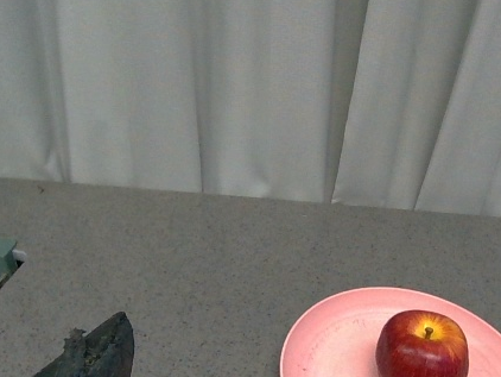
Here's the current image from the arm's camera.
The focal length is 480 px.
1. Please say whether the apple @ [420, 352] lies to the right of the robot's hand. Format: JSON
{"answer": true}
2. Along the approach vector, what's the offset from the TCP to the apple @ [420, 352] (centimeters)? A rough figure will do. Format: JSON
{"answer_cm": 20}
